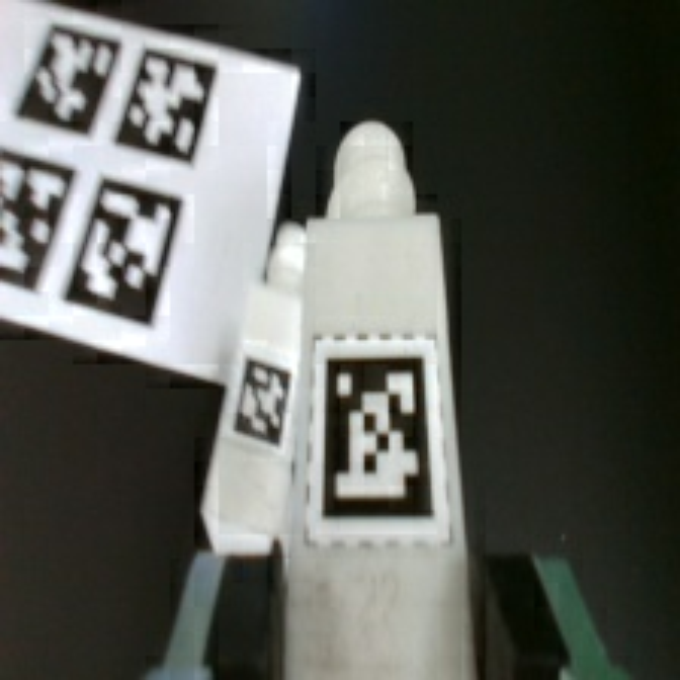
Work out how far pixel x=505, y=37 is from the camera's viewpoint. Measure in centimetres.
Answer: about 32.5 cm
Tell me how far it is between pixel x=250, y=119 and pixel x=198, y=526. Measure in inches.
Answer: about 5.6 in
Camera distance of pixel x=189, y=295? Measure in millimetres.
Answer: about 248 mm
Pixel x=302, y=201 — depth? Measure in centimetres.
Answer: about 27.1 cm
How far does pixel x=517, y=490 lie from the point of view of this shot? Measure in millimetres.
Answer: about 224 mm
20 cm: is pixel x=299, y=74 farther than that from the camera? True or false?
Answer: true
